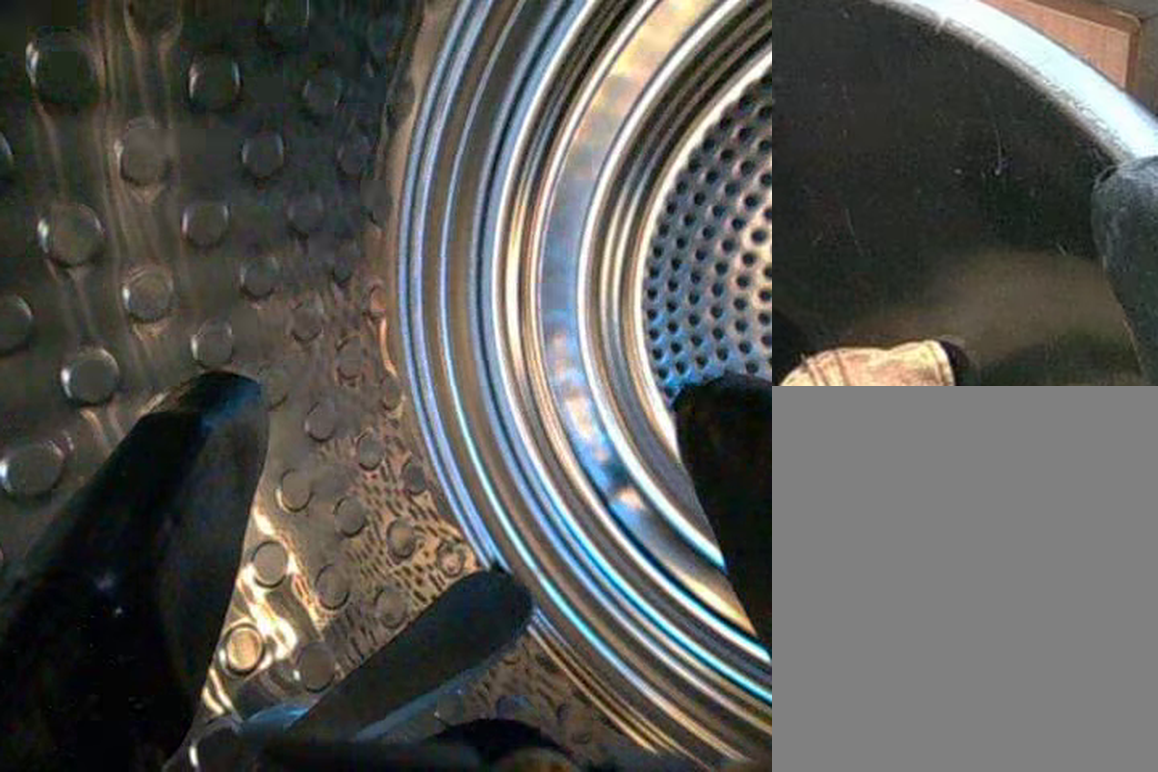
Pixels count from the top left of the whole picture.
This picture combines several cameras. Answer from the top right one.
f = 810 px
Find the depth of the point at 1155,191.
3.7 in
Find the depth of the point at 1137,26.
16.0 in
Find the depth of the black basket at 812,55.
7.3 in
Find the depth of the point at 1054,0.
16.9 in
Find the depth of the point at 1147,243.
3.8 in
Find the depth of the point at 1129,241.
3.9 in
